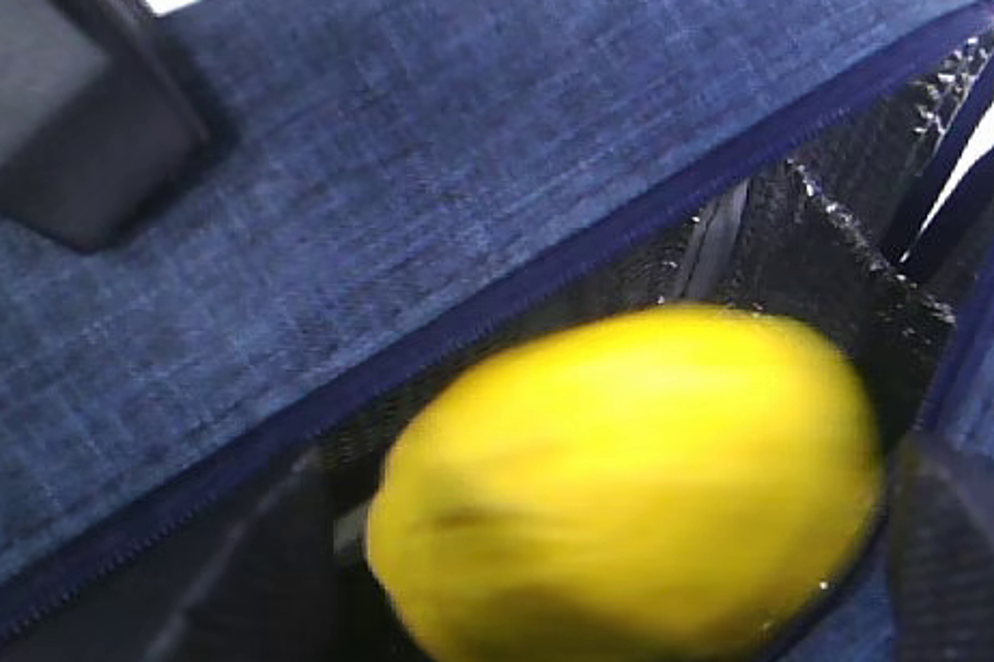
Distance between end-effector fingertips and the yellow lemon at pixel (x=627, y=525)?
0.3 cm.
